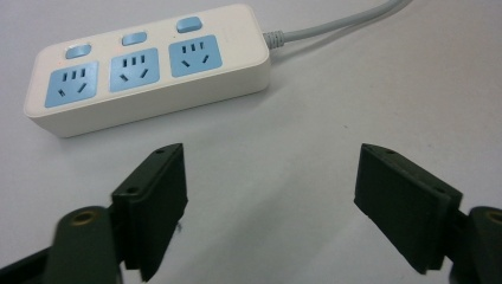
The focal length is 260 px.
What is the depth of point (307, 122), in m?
0.178
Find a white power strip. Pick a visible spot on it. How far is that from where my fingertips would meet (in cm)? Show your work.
Where the fingertips would meet: pixel (274, 156), depth ≈ 11.2 cm
White power strip: pixel (128, 75), depth ≈ 17.1 cm
Ahead = object depth − fingertip depth = 17.1 − 11.2 = 5.9 cm
Right of the fingertips ≈ -9.2 cm
Down from the fingertips ≈ -5.1 cm
Distance = √(ahead² + right² + down²) = √(5.9² + (-9.2)² + (-5.1)²) = 12.1 cm
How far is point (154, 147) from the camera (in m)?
0.177
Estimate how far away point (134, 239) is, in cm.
6.7
